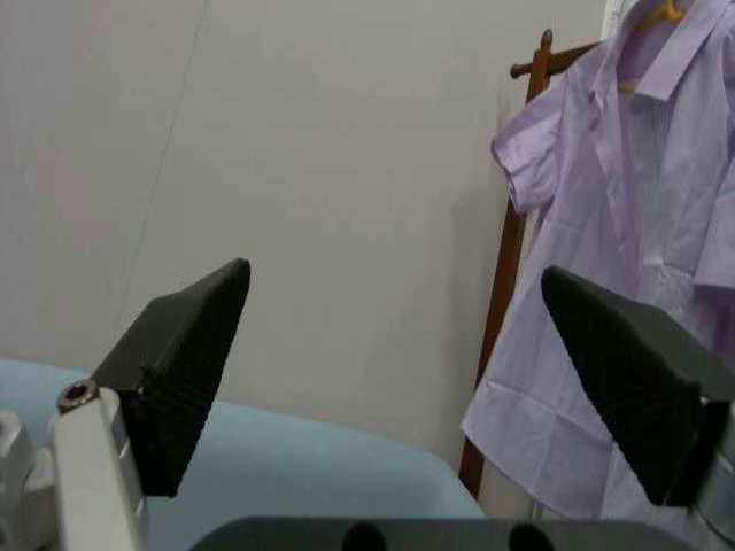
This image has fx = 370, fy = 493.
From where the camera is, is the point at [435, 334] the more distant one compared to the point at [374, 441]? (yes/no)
yes
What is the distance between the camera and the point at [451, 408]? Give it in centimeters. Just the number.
86.4
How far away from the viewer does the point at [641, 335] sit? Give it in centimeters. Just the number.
8.8
